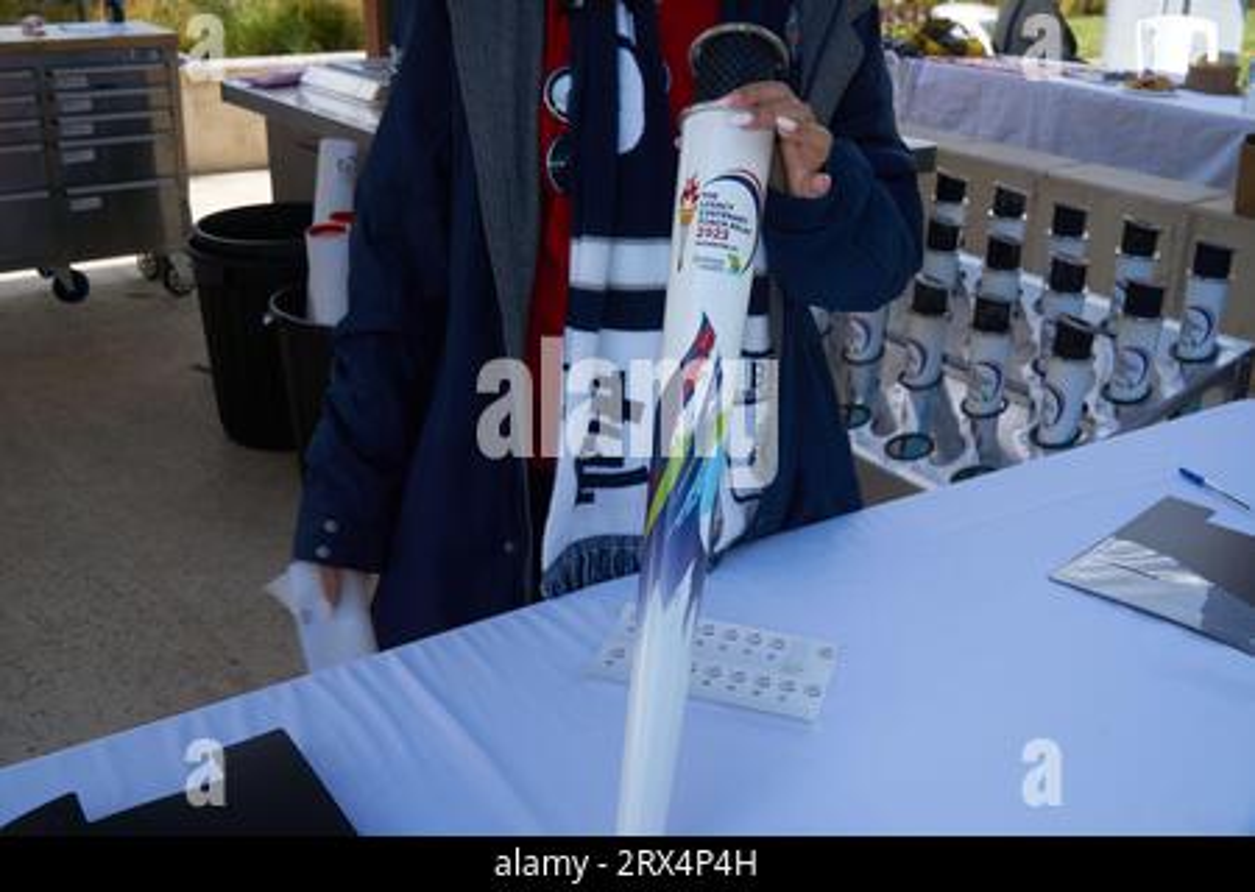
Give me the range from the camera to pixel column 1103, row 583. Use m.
2.36 meters
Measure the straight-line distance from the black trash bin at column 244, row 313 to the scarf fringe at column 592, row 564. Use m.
2.15 meters
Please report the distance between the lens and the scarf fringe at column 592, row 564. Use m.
2.39 meters
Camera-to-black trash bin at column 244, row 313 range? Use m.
4.35 meters
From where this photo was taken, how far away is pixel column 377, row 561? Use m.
2.42 meters
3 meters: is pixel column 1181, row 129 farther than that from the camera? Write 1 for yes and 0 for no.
1
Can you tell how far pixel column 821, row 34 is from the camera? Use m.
2.27 meters
